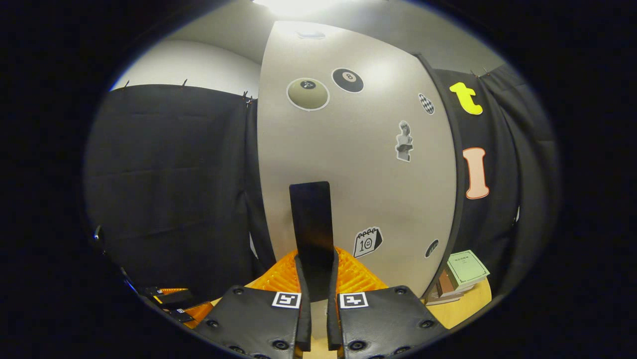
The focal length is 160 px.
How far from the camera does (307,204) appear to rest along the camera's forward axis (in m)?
0.115

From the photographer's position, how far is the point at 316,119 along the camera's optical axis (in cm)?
15.7

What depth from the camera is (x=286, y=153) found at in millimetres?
151

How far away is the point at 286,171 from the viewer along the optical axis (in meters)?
0.150

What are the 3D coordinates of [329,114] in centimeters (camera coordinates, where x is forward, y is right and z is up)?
(15.8, 1.1, 8.5)

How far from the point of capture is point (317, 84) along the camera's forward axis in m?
0.155

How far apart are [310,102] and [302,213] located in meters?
0.132

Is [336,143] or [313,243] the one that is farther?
[336,143]

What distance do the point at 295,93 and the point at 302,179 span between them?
0.109 meters

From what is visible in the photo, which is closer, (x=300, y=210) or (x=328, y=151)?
(x=300, y=210)

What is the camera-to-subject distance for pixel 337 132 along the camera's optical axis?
16.2 centimetres

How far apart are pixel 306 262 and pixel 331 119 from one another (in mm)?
159

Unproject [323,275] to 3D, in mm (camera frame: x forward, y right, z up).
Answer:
(115, 3, -89)

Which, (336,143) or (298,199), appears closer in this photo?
(298,199)

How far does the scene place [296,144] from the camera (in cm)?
15.4

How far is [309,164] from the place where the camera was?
0.158m

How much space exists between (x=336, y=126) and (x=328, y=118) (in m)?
0.014
